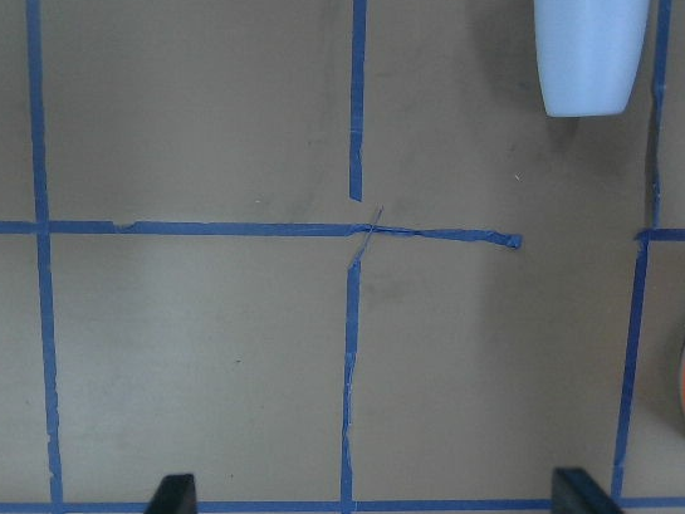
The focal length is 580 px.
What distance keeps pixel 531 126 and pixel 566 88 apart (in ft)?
0.181

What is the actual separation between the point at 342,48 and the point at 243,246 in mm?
171

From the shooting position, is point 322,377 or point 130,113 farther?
point 322,377

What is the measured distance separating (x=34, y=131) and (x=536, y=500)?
0.511 meters

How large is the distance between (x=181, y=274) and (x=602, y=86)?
1.109 feet

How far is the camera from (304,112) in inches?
17.83

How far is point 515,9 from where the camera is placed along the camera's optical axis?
459 mm

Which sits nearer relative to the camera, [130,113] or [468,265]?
[130,113]

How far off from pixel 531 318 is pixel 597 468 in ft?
0.490

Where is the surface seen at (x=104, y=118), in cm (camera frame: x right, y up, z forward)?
(-18.1, 10.5, 44.3)

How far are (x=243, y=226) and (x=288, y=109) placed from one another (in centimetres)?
9.7

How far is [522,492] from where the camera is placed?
505 mm

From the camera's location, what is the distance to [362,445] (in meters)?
0.489

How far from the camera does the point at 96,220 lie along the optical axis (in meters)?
0.451

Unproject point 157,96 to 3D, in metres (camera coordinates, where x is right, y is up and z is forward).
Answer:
(-0.140, 0.122, 0.444)

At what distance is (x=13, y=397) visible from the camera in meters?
0.463

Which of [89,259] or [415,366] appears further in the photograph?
[415,366]

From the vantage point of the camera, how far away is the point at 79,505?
0.478 metres

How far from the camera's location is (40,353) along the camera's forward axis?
1.510 ft

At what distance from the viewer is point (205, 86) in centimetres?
44.5

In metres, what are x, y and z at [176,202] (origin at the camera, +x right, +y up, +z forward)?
(-0.130, 0.042, 0.454)
